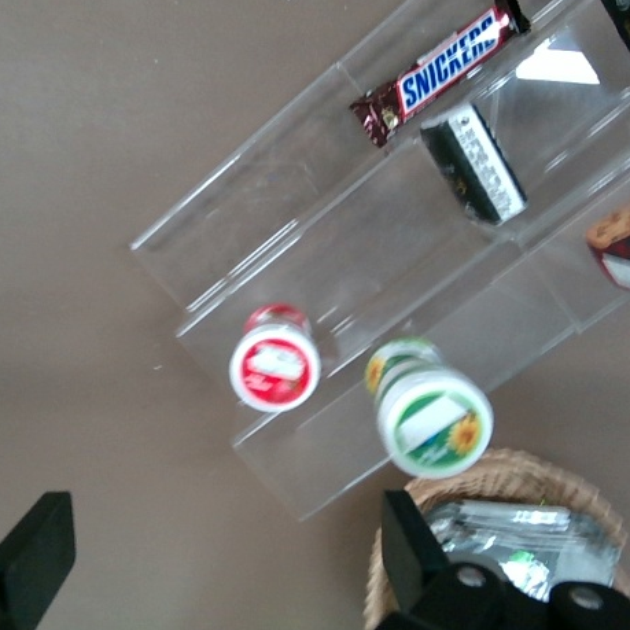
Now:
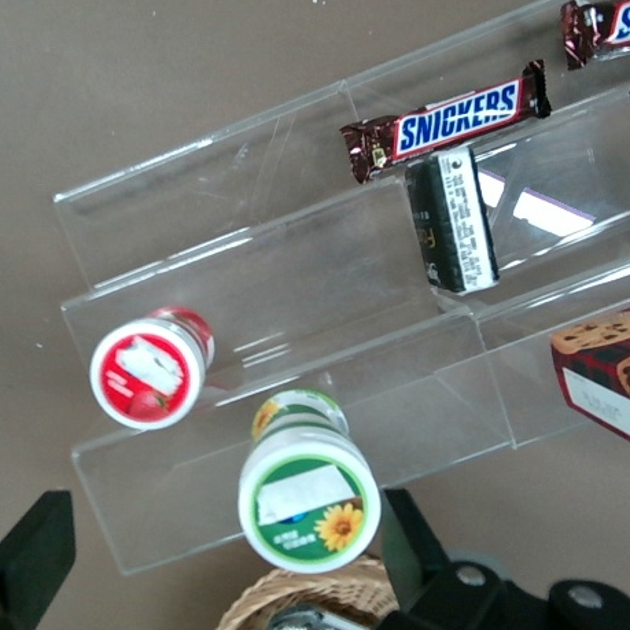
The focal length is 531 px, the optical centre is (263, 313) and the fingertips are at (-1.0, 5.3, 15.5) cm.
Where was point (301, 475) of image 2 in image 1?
[424, 409]
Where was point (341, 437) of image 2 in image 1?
[443, 372]
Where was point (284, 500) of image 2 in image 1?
[417, 431]
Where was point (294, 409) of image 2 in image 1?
[396, 360]
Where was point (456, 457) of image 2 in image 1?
[535, 353]
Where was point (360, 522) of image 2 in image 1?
[477, 430]
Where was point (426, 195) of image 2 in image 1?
[446, 154]
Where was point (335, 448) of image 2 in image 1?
[442, 382]
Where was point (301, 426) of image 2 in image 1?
[409, 373]
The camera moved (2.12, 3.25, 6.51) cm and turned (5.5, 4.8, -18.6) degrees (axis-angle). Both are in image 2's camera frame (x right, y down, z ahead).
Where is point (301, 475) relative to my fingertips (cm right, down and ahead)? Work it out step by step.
In image 1: (424, 409)
Lens distortion: small
With the camera's turn undone = (424, 409) rotated by (-5.5, -4.8, 18.6) degrees = (334, 500)
Disparity in x = 334 − 301 = 33 px
Pixels from centre = 334 − 263 = 71 px
Depth = (focal length × move right − pixels from centre × move ahead) ÷ disparity = (531 × 2.12 − 71 × 6.51) ÷ 33 = (1125.72 − 462.21) ÷ 33 = 663.51 ÷ 33 = 20.1 cm
Right of the camera = (x − centre x) × depth ÷ focal length = (301 − 263) × 20.1 ÷ 531 = 1.4 cm
Down from the camera = (y − centre y) × depth ÷ focal length = (475 − 313) × 20.1 ÷ 531 = 6.1 cm
From the fingertips = (right, down, depth) − fingertips = (1.4, 6.1, 20.1) − (-1.0, 5.3, 15.5) = (2.4, 0.8, 4.6) cm
Between the fingers? no
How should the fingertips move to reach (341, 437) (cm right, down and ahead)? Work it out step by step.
In image 1: (443, 372)
Lens distortion: small
With the camera's turn undone = (443, 372) rotated by (-5.5, -4.8, 18.6) degrees = (362, 469)
Disparity in y = 469 − 437 = 32 px
Pixels from centre = 469 − 313 = 156 px
Depth = (focal length × move down − pixels from centre × move ahead) ÷ disparity = (531 × 3.25 − 156 × 6.51) ÷ 32 = (1725.75 − 1015.56) ÷ 32 = 710.19 ÷ 32 = 22.2 cm
Right of the camera = (x − centre x) × depth ÷ focal length = (341 − 263) × 22.2 ÷ 531 = 3.3 cm
Down from the camera = (y − centre y) × depth ÷ focal length = (437 − 313) × 22.2 ÷ 531 = 5.2 cm
From the fingertips = (right, down, depth) − fingertips = (3.3, 5.2, 22.2) − (-1.0, 5.3, 15.5) = (4.3, -0.1, 6.7) cm
Between the fingers? no
